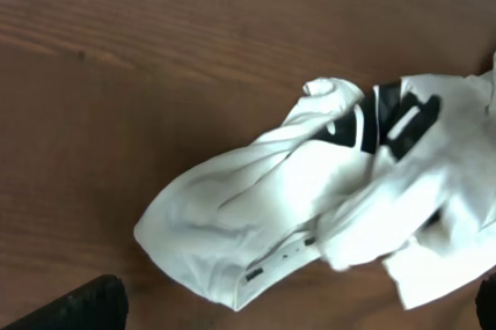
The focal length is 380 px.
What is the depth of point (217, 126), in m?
0.337
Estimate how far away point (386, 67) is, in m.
0.445
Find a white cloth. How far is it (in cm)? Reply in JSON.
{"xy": [310, 195], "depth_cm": 30.8}
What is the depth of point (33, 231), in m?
0.256
